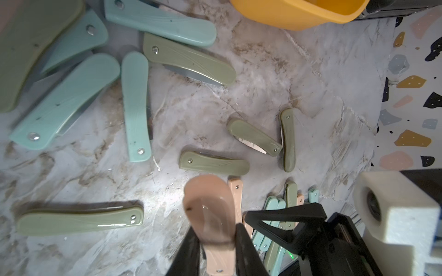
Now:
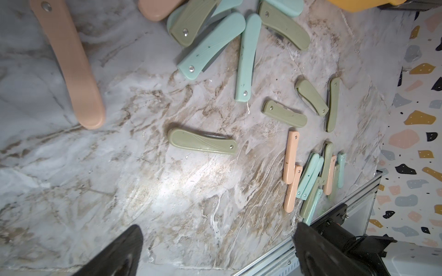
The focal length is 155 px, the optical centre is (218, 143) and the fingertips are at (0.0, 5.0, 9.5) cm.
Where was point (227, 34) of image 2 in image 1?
[88, 84]
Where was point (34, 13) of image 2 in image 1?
out of view
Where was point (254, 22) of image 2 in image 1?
[134, 63]
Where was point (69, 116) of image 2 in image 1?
out of view
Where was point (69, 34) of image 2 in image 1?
out of view
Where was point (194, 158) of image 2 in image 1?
[79, 237]
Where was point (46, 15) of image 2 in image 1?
out of view
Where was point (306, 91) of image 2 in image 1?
[242, 132]
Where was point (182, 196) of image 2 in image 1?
out of view
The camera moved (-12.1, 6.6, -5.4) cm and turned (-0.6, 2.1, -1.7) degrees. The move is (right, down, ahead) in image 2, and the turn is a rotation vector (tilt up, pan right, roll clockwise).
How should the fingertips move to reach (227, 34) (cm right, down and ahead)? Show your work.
Match in image 1: (88, 84)
Lens distortion: small
Without the rotation = (88, 84) rotated by (0.6, -2.1, 1.7) degrees = (79, 76)
Parallax in x = 79 - 227 = -148 px
Pixels from centre = 79 - 218 = -139 px
Depth = (focal length * move right - pixels from centre * move ahead) / parallax = (155 * (-12.1) - (-139) * (-5.4)) / (-148) = (-1875.5 - 750.6) / (-148) = -2626.1 / (-148) = 17.7 cm
Right of the camera: about 1.0 cm
Down from the camera: about -11.6 cm
From the fingertips = (right, down, depth) - fingertips = (1.0, -11.6, 17.7) - (0.0, 5.0, 9.5) = (1.0, -16.6, 8.2) cm
Between the fingers? no
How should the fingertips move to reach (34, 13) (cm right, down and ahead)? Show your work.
Match in image 1: out of view, so can't triangulate
Depth: about 11.5 cm
Right of the camera: about -13.6 cm
Down from the camera: about -9.0 cm
From the fingertips = (right, down, depth) - fingertips = (-13.6, -9.0, 11.5) - (0.0, 5.0, 9.5) = (-13.6, -14.0, 2.0) cm
Between the fingers? no
